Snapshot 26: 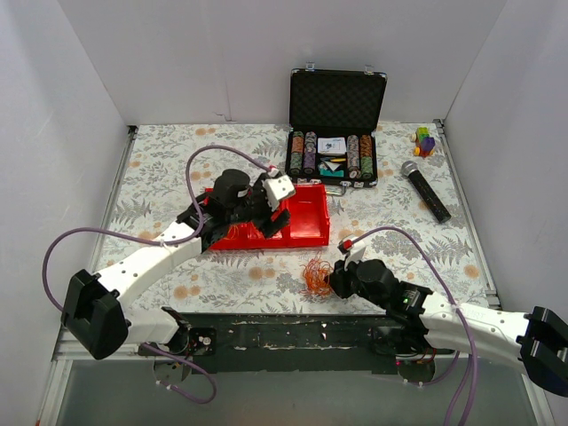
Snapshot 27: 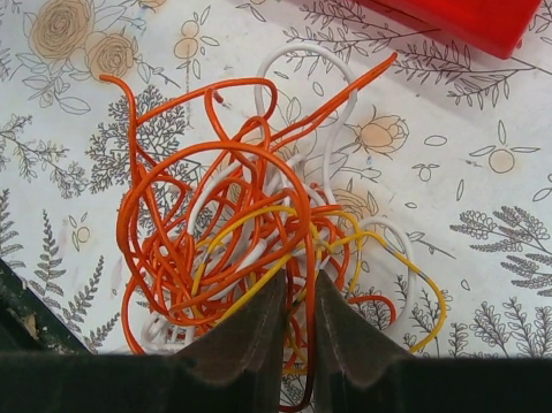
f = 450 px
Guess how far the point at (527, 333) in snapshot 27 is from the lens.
152 millimeters.
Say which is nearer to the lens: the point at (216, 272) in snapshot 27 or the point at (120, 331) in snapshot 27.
The point at (216, 272) in snapshot 27.
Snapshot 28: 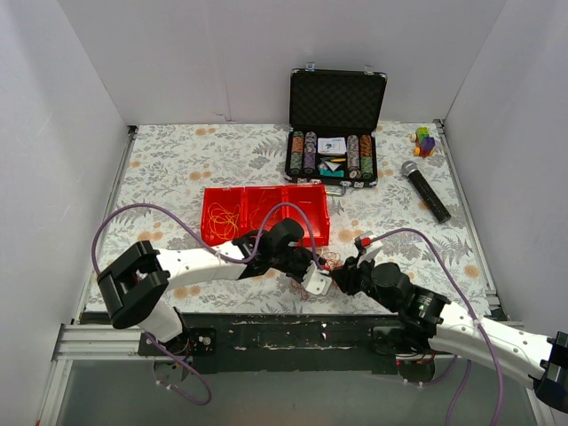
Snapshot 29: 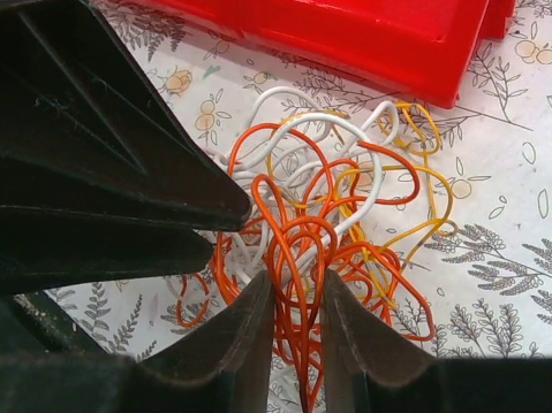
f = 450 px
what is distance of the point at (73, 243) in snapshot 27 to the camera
221 millimeters.
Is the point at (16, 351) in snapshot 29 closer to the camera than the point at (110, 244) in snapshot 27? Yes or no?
No.
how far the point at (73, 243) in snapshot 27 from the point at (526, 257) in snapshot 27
198 millimeters.
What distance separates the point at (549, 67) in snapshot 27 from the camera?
167 millimeters.
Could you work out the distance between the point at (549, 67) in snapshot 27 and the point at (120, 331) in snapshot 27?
208 millimeters.
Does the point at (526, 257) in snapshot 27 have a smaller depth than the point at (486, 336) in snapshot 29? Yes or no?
Yes.
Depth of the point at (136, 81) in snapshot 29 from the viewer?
135 millimeters.
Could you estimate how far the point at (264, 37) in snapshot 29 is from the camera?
236 millimeters.
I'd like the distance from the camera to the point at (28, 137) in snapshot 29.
107 millimeters.
